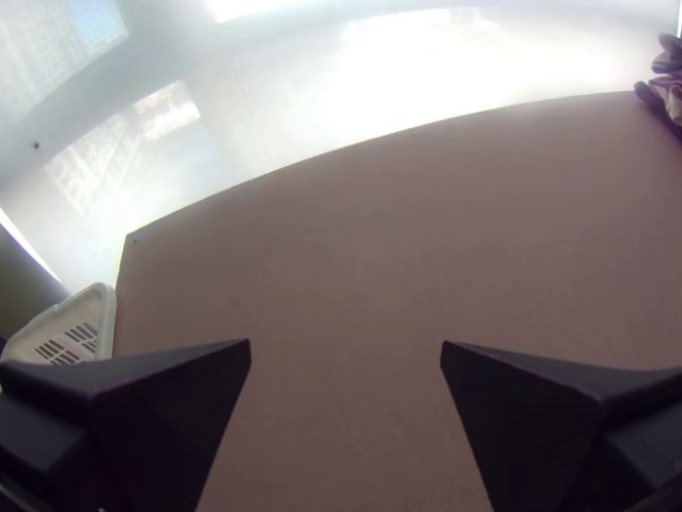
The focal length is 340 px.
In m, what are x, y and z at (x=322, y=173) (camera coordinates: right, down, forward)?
(-0.024, -0.105, 0.419)

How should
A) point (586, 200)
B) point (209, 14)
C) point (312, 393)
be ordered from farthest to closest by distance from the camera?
point (209, 14), point (586, 200), point (312, 393)

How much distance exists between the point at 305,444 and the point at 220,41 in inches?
20.82

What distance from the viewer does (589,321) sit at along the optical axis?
23.2 cm

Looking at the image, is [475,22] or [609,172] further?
[475,22]

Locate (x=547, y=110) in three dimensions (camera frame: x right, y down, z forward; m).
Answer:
(0.328, -0.233, 0.427)

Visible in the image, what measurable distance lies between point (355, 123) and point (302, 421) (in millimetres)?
480

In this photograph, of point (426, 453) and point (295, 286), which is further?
point (295, 286)

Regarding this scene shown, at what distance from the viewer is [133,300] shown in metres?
0.358

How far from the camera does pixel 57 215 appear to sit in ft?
1.678

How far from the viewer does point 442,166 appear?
384 millimetres

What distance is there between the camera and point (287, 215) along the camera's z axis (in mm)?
384

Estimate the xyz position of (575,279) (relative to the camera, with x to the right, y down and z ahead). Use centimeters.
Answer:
(21.9, 2.1, 26.0)

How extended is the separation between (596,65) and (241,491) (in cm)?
96.7

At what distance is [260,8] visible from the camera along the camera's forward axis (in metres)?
0.393

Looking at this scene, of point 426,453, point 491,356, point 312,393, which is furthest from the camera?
point 312,393

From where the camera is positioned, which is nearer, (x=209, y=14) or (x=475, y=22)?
(x=209, y=14)

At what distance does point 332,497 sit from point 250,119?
1.741 ft

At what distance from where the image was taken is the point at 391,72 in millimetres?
504

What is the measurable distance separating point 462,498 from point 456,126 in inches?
17.30

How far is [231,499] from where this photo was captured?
0.207m

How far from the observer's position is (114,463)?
1.67 inches

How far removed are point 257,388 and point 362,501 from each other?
129mm
